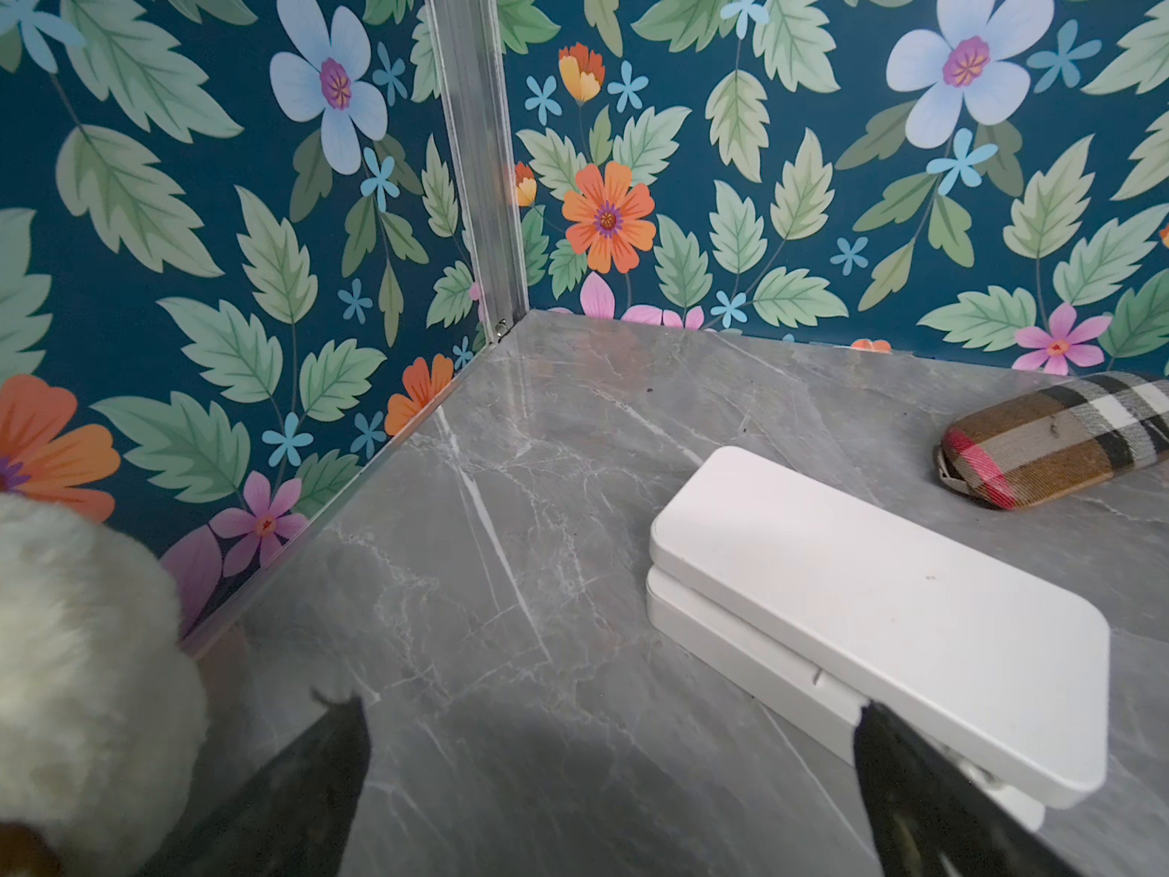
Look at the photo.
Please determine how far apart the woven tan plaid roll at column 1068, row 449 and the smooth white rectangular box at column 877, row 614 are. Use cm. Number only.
18.6
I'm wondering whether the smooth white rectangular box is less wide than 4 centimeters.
No
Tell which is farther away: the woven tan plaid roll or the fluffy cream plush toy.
woven tan plaid roll
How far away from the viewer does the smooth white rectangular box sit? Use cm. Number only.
16.5
